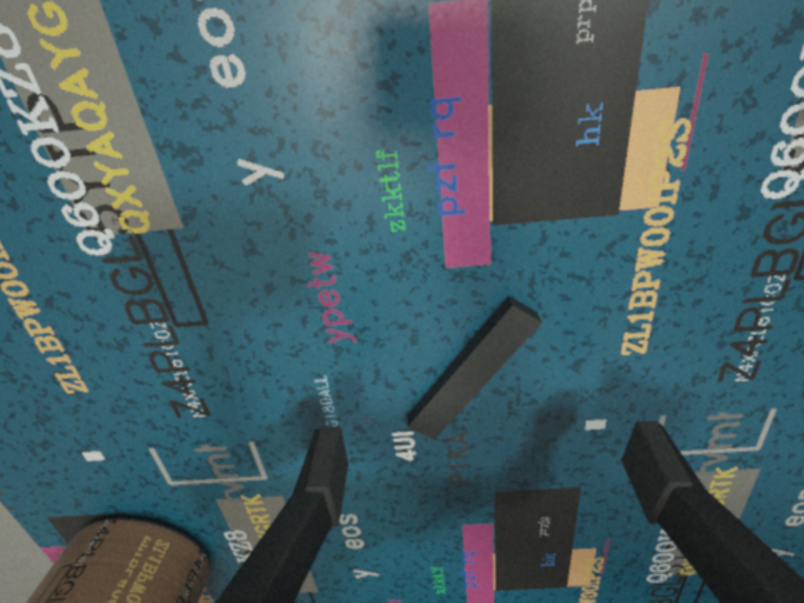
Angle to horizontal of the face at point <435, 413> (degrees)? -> 0 degrees
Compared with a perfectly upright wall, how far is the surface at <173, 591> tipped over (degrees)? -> 0 degrees
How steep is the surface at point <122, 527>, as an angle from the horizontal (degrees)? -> 90 degrees
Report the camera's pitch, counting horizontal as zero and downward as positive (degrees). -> 59 degrees
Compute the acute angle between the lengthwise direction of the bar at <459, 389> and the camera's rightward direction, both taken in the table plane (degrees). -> 59 degrees
